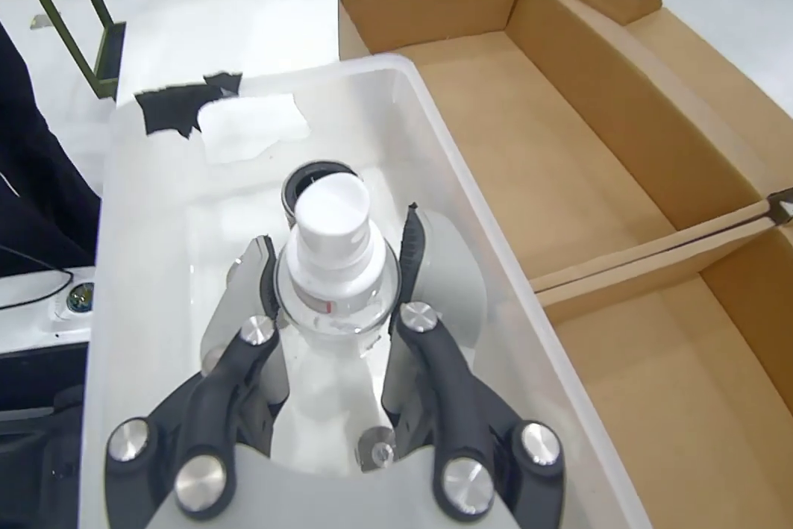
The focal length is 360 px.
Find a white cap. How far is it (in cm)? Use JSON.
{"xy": [334, 251], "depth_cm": 8.5}
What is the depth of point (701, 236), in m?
0.201
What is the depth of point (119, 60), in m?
1.136
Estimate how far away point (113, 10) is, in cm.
156.2
